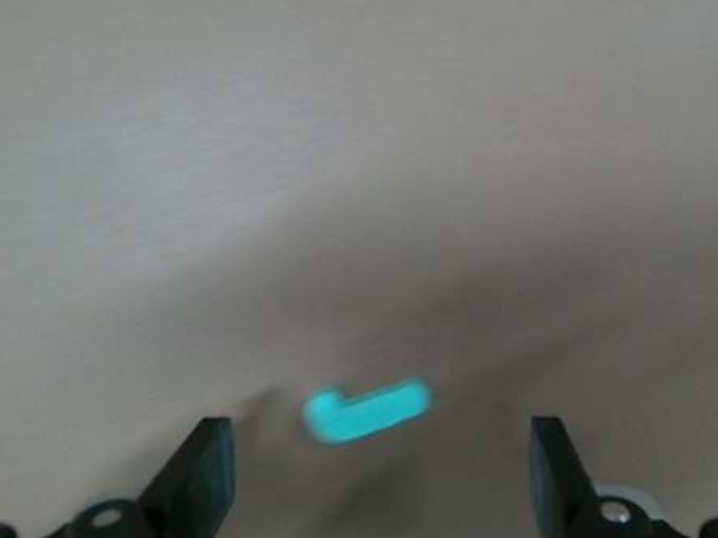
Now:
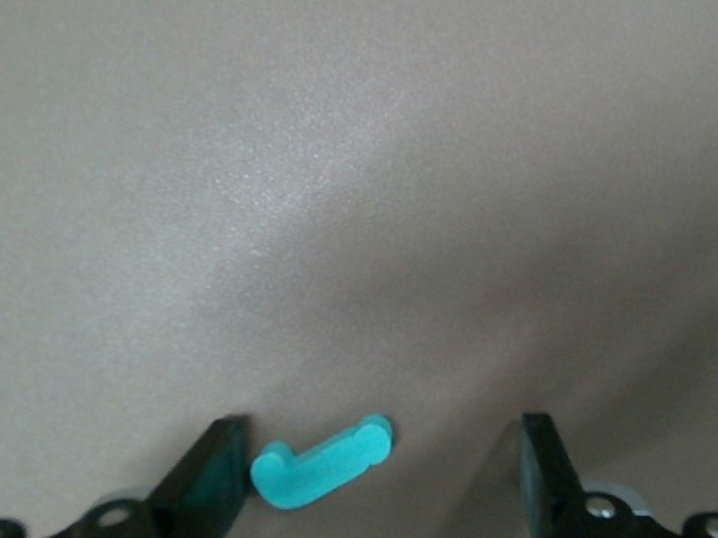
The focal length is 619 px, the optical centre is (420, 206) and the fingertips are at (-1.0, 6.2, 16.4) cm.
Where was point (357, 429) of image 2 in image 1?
[399, 387]
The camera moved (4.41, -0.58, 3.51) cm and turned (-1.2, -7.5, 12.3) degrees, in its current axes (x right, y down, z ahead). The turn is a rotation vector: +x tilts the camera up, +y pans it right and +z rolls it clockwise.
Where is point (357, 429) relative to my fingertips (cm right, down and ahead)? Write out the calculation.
In image 1: (399, 387)
Lens distortion: small
With the camera's turn undone = (399, 387) rotated by (1.2, 7.5, -12.3) degrees = (517, 366)
Shift in x = 517 - 357 = 160 px
Pixels from centre = 517 - 420 = 97 px
Depth = (focal length * move right - pixels from centre * move ahead) / shift = (619 * 4.41 - 97 * 3.51) / 160 = (2729.79 - 340.47) / 160 = 2389.32 / 160 = 14.9 cm
Right of the camera = (x - centre x) * depth / focal length = (357 - 420) * 14.9 / 619 = -1.5 cm
Down from the camera = (y - centre y) * depth / focal length = (429 - 206) * 14.9 / 619 = 5.4 cm
From the fingertips = (right, down, depth) - fingertips = (-1.5, 5.4, 14.9) - (-1.0, 6.2, 16.4) = (-0.5, -0.8, -1.5) cm
Between the fingers? yes
